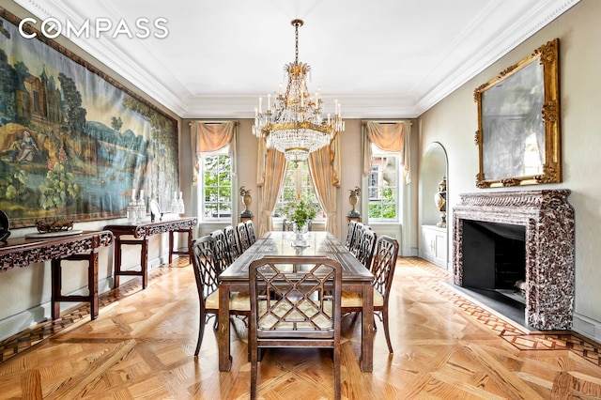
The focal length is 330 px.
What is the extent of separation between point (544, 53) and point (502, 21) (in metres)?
0.70

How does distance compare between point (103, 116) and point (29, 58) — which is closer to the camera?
point (29, 58)

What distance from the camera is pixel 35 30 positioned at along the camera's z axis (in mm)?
3207

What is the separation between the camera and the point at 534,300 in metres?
3.18

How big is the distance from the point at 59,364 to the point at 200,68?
4.44m

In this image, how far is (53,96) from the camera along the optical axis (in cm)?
345

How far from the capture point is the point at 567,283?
310 cm

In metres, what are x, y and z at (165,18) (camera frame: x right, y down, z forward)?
(-1.60, -2.16, 3.87)

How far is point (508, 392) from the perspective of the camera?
2.10m

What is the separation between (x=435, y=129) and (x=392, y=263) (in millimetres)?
4537

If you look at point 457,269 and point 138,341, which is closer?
point 138,341

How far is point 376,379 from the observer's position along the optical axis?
7.41 feet

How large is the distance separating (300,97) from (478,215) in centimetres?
273

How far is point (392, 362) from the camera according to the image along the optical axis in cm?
250

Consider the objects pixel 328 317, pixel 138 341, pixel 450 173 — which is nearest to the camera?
pixel 328 317

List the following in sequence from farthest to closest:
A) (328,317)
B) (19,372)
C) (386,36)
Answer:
(386,36) → (19,372) → (328,317)

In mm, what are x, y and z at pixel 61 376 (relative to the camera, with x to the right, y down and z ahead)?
(-1692, 1247, 2309)

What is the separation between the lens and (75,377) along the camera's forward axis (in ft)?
7.50

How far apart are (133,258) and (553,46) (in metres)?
6.04

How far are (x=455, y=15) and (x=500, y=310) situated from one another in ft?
11.2

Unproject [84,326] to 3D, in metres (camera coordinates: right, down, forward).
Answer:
(-2.14, 1.25, 3.23)

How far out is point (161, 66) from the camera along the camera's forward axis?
5.14m

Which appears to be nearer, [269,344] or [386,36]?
[269,344]
